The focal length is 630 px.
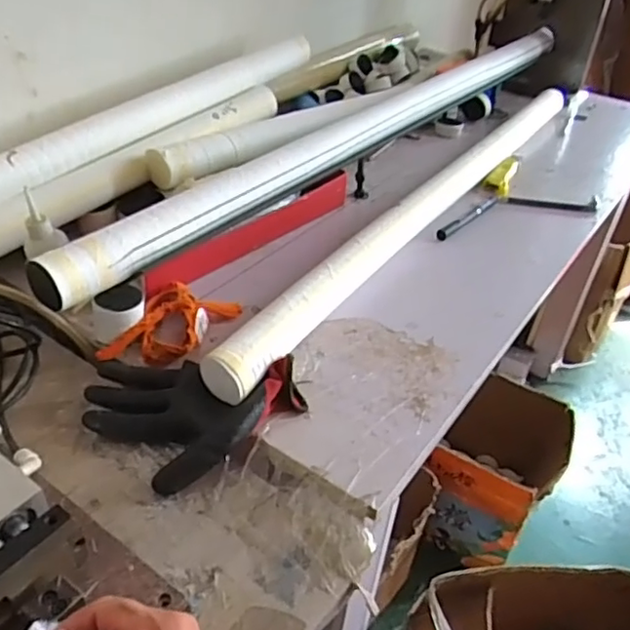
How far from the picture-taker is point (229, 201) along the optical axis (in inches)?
26.27

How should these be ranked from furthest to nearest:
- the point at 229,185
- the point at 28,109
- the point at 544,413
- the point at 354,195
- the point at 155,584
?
the point at 544,413, the point at 354,195, the point at 28,109, the point at 229,185, the point at 155,584

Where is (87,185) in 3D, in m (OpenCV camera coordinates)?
(-0.268, -0.152, 0.740)

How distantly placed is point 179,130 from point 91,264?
36.1cm

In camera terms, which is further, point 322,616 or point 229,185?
point 229,185

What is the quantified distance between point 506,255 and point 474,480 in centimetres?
45.3

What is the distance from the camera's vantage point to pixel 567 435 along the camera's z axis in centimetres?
115.9

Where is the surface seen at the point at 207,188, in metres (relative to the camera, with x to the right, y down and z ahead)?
(-0.113, -0.132, 0.655)

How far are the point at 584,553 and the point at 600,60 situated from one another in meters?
1.34

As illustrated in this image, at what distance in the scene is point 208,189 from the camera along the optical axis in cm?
65.4

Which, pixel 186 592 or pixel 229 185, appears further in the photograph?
pixel 229 185

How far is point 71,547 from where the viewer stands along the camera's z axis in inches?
17.52

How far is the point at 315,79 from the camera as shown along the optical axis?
1.19m

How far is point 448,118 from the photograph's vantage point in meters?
1.18

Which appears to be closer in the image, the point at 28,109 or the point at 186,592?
the point at 186,592

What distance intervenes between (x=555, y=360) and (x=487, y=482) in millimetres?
645

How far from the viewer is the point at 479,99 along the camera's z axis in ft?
3.91

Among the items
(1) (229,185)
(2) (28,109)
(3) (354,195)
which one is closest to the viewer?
(1) (229,185)

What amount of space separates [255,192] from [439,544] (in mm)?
879

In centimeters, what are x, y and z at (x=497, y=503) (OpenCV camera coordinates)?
(32.9, 33.9, 112.8)

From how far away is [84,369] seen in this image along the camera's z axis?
644 millimetres

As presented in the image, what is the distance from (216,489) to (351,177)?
21.63 inches

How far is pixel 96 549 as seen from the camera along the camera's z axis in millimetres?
472
